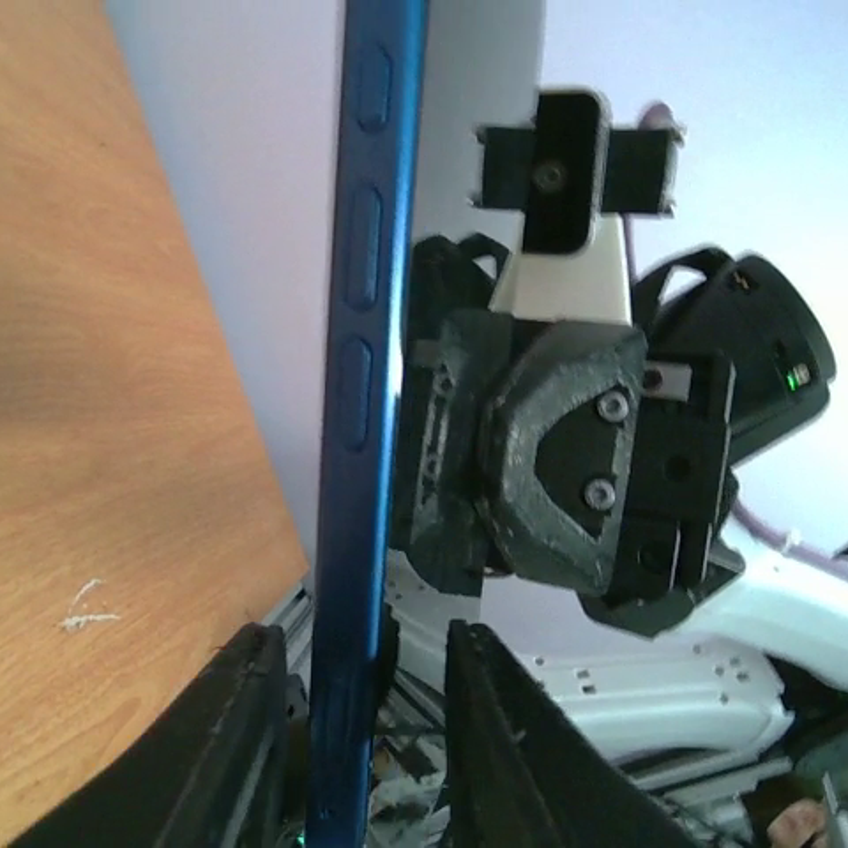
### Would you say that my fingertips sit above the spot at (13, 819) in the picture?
Yes.

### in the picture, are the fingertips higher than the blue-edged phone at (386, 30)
No.

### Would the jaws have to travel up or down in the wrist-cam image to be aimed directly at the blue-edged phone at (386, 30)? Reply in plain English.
In the camera picture, the jaws need to travel toward the blue-edged phone at (386, 30) by going up.

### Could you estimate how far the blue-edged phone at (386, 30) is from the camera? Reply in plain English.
The blue-edged phone at (386, 30) has a depth from the camera of 0.063 meters.

